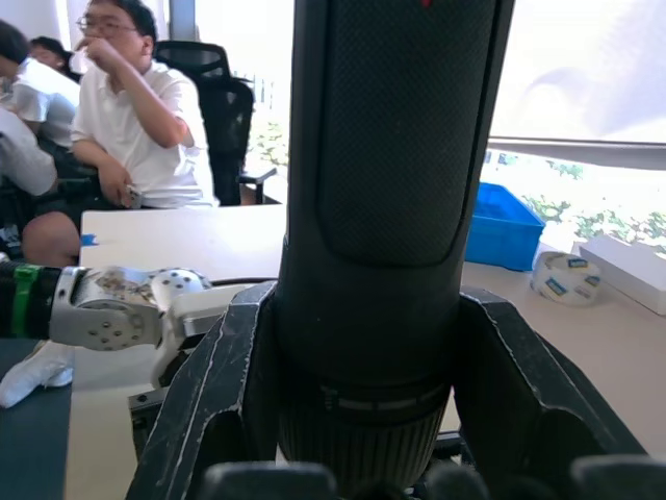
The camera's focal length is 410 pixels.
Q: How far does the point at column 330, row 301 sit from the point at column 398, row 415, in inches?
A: 1.1 in
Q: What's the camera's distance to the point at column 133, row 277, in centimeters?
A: 33.3 cm
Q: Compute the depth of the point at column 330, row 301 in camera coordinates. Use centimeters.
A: 7.0 cm
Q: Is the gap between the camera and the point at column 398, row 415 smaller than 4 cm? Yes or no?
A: no
